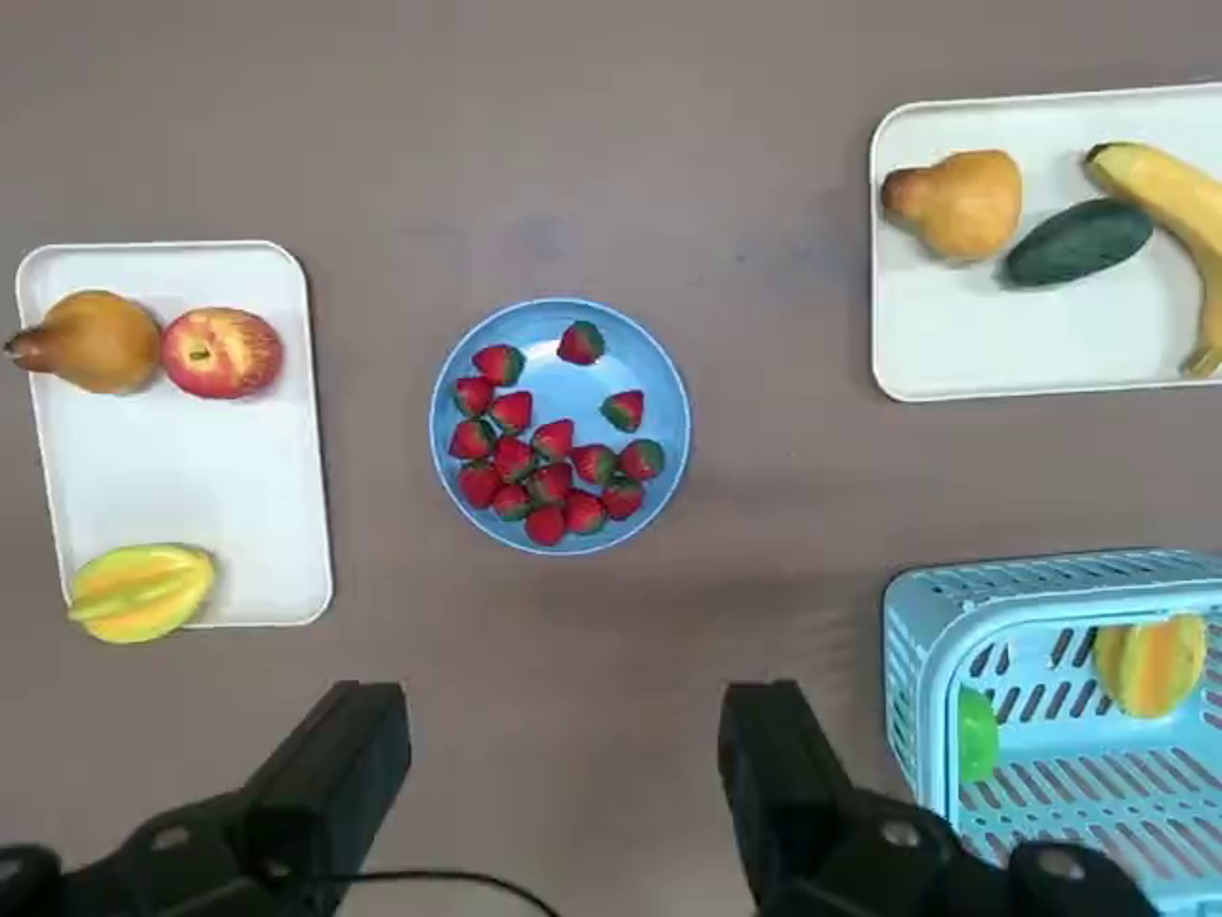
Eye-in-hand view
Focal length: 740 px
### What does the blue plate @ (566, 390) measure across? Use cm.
Around 19.9 cm, I'd say.

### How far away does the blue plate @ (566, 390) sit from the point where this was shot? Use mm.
Close to 576 mm.

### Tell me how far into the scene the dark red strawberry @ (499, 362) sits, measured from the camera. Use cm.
About 54.8 cm.

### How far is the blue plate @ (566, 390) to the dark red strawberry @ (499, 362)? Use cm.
Best guess: 5.8 cm.

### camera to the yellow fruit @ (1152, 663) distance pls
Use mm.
I'd estimate 565 mm.

